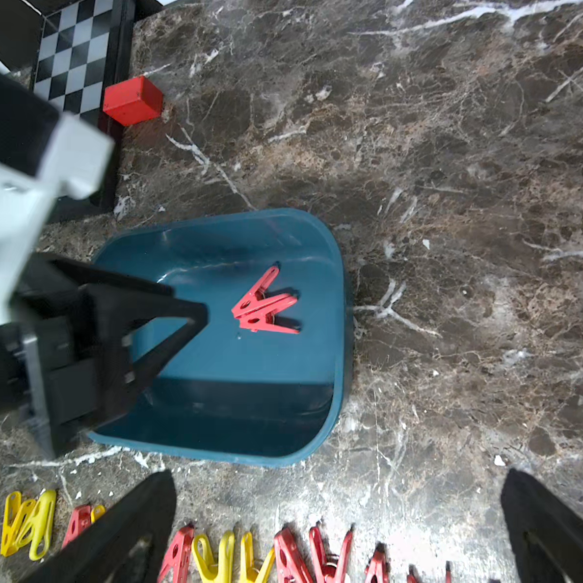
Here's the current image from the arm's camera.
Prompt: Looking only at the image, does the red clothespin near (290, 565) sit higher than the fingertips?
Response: no

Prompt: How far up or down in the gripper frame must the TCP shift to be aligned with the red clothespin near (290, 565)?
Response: down by 19.8 centimeters

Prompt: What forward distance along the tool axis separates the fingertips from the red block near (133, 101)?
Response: 35.7 centimeters

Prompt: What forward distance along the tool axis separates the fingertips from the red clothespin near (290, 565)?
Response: 7.8 centimeters

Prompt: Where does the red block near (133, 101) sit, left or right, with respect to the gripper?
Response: left

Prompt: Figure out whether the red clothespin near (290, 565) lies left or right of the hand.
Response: left

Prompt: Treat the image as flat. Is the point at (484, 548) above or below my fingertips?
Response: below

